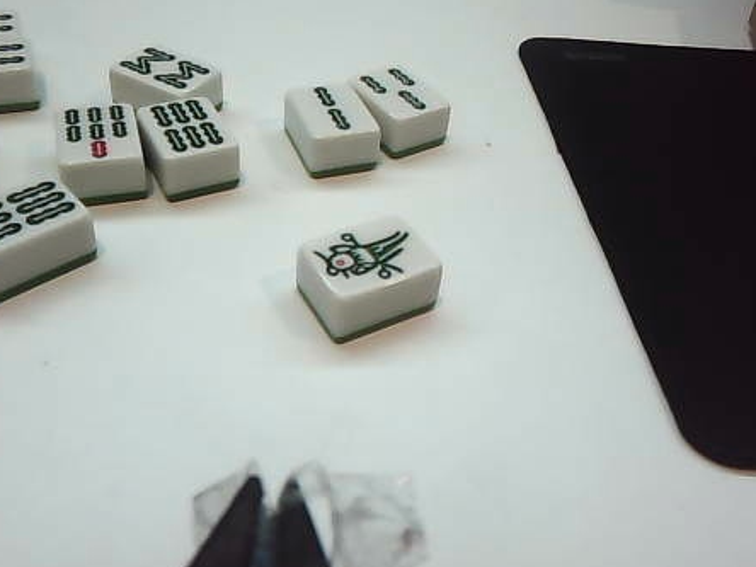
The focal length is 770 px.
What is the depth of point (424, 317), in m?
0.280
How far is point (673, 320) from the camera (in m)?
0.286
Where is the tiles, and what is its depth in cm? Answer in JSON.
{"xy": [368, 276], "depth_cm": 26.5}
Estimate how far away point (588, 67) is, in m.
0.441
